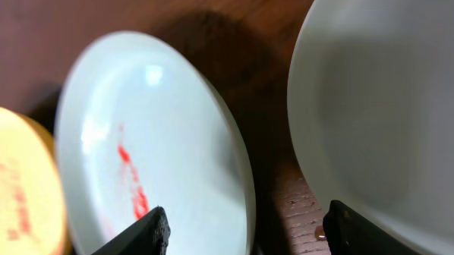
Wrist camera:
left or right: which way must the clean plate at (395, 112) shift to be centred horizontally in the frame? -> left
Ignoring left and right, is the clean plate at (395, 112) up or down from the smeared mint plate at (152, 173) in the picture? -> up
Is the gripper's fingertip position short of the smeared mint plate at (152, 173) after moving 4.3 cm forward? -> yes
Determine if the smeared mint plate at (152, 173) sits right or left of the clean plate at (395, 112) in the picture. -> left
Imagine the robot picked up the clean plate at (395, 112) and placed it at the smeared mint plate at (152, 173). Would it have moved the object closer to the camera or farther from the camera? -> farther
